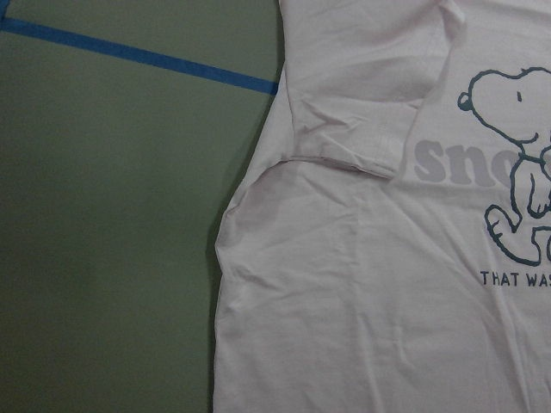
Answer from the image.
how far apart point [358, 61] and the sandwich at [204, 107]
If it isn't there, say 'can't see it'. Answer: can't see it
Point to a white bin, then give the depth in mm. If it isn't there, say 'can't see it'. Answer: can't see it
Find the folded sleeve. Give the pixel, then the depth in mm. If it isn't there, say 'can't see it'. Answer: [343, 155], 295 millimeters
